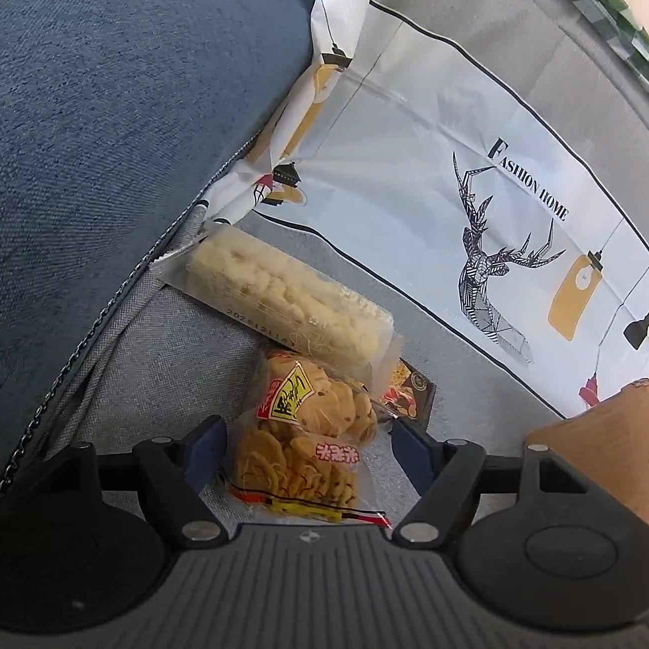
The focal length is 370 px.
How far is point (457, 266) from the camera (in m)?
0.373
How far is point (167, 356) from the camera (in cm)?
17.6
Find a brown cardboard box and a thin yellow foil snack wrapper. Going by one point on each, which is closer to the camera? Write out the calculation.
Brown cardboard box: pixel (603, 436), depth ≈ 21.2 cm
Thin yellow foil snack wrapper: pixel (232, 271), depth ≈ 18.0 cm
Compare the depths: 18.0 < 21.2
Answer: thin yellow foil snack wrapper
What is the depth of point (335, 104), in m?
0.325
